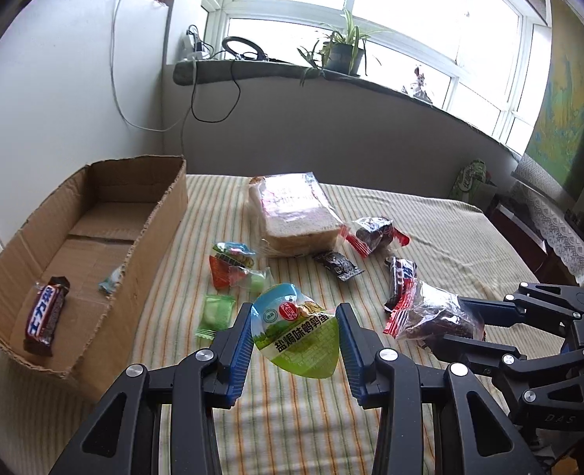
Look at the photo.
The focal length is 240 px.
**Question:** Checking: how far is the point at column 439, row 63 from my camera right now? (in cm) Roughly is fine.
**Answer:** approximately 109 cm

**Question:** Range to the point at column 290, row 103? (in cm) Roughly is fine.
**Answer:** approximately 63 cm

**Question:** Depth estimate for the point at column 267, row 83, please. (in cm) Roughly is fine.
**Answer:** approximately 59 cm

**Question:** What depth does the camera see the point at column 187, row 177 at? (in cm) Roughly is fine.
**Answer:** approximately 34 cm

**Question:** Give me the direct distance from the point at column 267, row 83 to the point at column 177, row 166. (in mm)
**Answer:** approximately 487 mm

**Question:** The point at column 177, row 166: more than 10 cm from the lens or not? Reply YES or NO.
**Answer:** YES

